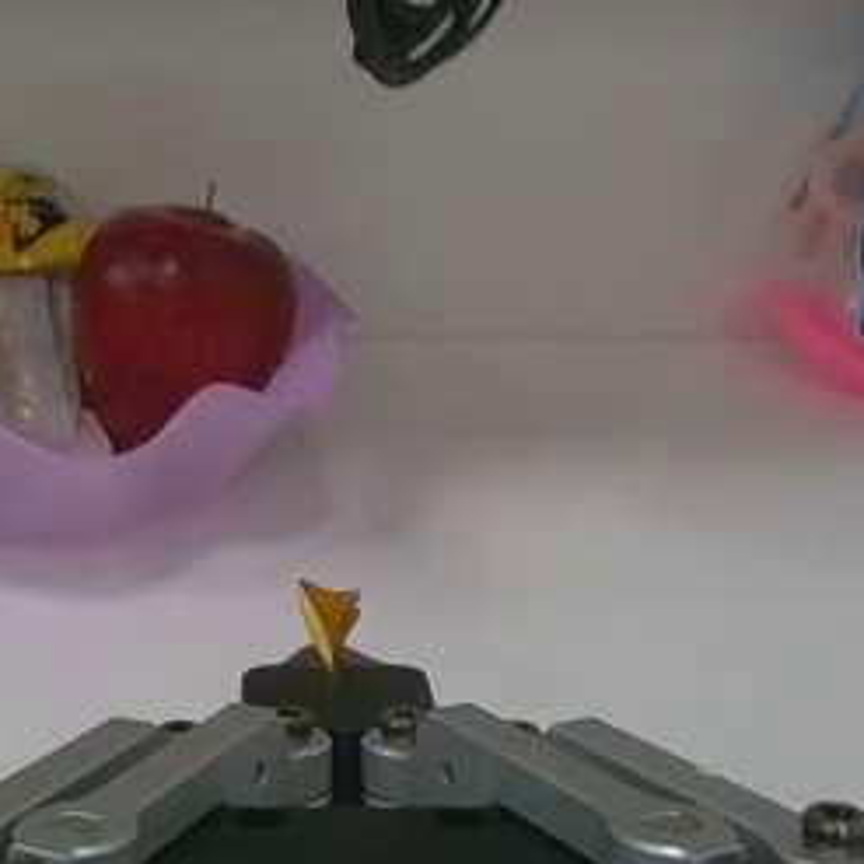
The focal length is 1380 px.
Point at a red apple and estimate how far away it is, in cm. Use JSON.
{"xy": [187, 295], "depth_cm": 44.1}
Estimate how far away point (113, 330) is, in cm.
44.5
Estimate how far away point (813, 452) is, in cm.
50.2
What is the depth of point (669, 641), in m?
0.389
